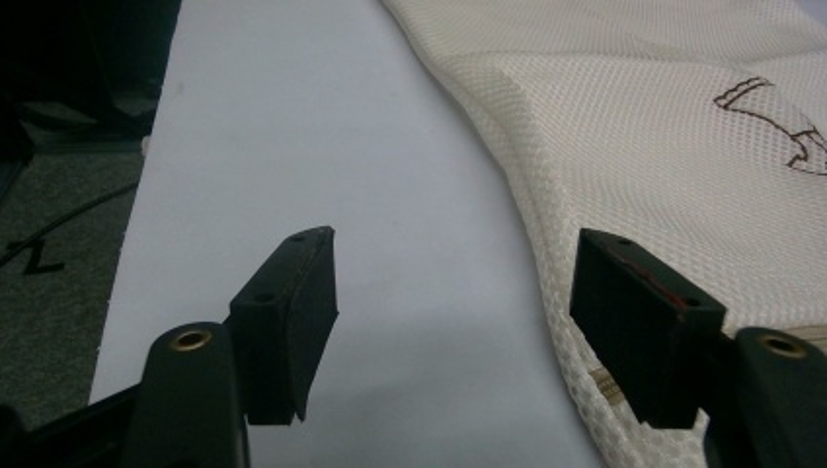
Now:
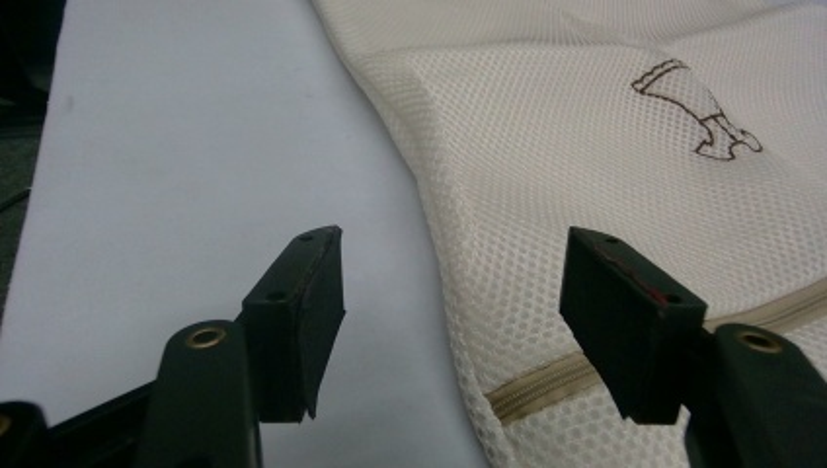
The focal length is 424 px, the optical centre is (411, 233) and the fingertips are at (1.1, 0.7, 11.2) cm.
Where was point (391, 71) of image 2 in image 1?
[480, 69]
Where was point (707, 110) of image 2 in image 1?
[798, 126]
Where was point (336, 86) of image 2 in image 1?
[419, 86]
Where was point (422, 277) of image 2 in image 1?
[519, 274]
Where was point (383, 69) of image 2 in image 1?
[472, 68]
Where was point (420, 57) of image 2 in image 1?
[507, 60]
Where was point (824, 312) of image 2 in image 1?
out of view
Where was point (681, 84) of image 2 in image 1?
[769, 101]
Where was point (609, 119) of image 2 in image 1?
[695, 131]
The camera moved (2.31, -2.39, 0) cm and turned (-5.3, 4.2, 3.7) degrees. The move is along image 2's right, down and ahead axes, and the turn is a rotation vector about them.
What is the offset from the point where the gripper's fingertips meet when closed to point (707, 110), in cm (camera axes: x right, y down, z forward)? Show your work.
In image 1: (798, 126)
Lens distortion: small
With the camera's turn undone = (798, 126) rotated by (5.3, -4.2, -3.7) degrees = (746, 68)
Parallax in y = 68 - 110 = -42 px
Pixels from centre = 68 - 233 = -165 px
Depth = (focal length * move down - pixels from centre * move ahead) / parallax = (424 * (-2.39) - (-165) * 0) / (-42) = (-1013.36 - 0) / (-42) = -1013.36 / (-42) = 24.1 cm
Right of the camera ~ 17.1 cm
Down from the camera ~ -7.1 cm
From the fingertips = (right, down, depth) - fingertips = (17.1, -7.1, 24.1) - (1.1, 0.7, 11.2) = (16.0, -7.8, 12.9) cm
Between the fingers? no
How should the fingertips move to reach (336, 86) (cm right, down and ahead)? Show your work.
In image 1: (419, 86)
Lens distortion: small
With the camera's turn undone = (419, 86) rotated by (5.3, -4.2, -3.7) degrees = (376, 41)
Parallax in y = 41 - 86 = -45 px
Pixels from centre = 41 - 233 = -192 px
Depth = (focal length * move down - pixels from centre * move ahead) / parallax = (424 * (-2.39) - (-192) * 0) / (-45) = (-1013.36 - 0) / (-45) = -1013.36 / (-45) = 22.5 cm
Right of the camera = (x - centre x) * depth / focal length = (336 - 411) * 22.5 / 424 = -4.0 cm
Down from the camera = (y - centre y) * depth / focal length = (86 - 233) * 22.5 / 424 = -7.8 cm
From the fingertips = (right, down, depth) - fingertips = (-4.0, -7.8, 22.5) - (1.1, 0.7, 11.2) = (-5.1, -8.5, 11.3) cm
Between the fingers? no
